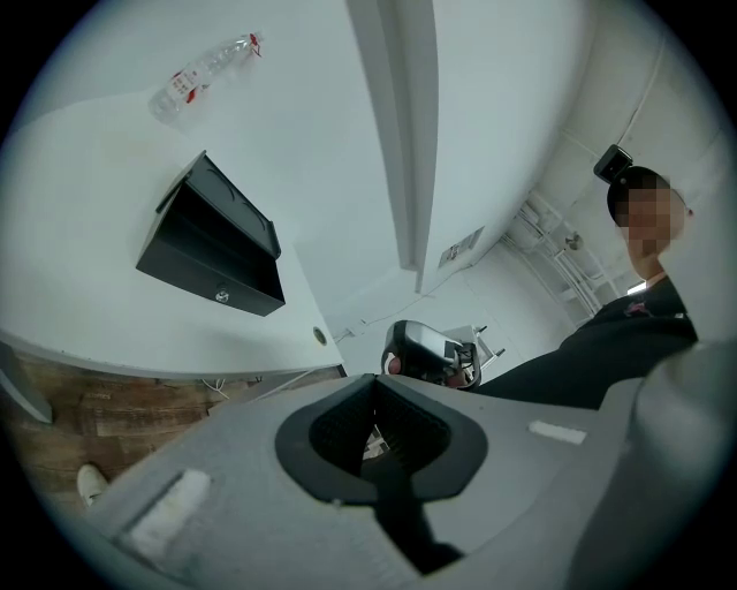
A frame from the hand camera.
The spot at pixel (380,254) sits 48.5 inches from the camera.
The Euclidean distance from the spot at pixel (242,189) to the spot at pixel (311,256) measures 19.5 inches.
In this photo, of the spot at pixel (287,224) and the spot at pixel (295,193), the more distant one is the spot at pixel (287,224).
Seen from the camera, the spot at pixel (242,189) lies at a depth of 18.2 inches.
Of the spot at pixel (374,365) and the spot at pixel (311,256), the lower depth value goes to the spot at pixel (311,256).
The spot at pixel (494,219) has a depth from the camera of 52.7 inches.
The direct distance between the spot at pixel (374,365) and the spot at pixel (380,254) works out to 51.5 inches.
